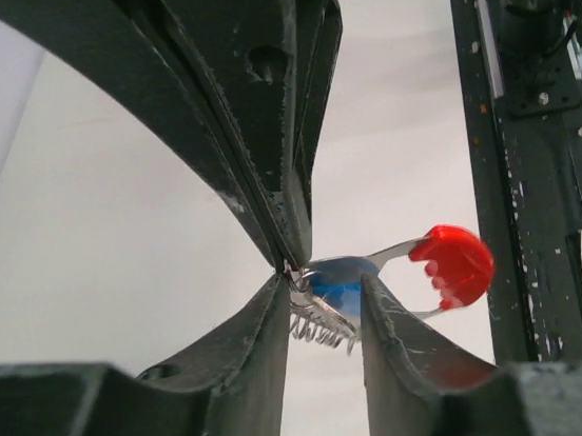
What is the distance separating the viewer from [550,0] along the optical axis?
390 mm

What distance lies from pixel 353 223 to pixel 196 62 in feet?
1.363

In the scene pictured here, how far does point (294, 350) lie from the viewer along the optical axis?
0.454 m

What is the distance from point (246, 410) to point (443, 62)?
0.546 metres

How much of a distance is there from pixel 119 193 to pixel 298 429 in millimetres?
401

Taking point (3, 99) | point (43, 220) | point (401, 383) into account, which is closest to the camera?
point (401, 383)

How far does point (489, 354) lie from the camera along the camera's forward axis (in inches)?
15.15

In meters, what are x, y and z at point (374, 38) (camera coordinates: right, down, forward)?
(0.110, -0.235, 0.589)

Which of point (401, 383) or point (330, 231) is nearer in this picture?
point (401, 383)

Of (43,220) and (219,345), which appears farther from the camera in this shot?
(43,220)

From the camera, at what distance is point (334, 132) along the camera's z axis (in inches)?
21.61

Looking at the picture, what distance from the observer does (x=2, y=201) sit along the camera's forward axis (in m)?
0.726

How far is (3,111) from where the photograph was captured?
78.4 cm

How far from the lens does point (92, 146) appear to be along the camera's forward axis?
704mm

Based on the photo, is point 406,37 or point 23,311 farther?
point 23,311

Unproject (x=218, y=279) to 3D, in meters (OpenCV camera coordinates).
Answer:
(-0.081, 0.070, 0.523)

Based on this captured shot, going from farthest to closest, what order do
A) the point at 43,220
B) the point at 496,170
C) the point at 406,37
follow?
the point at 43,220, the point at 406,37, the point at 496,170

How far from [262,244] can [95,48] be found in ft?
0.225

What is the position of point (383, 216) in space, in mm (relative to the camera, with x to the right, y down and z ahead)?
(99, -1, 479)

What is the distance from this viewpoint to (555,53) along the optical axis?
18.29 inches

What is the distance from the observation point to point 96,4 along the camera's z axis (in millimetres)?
70

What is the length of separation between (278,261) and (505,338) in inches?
12.98

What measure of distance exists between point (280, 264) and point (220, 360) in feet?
0.200
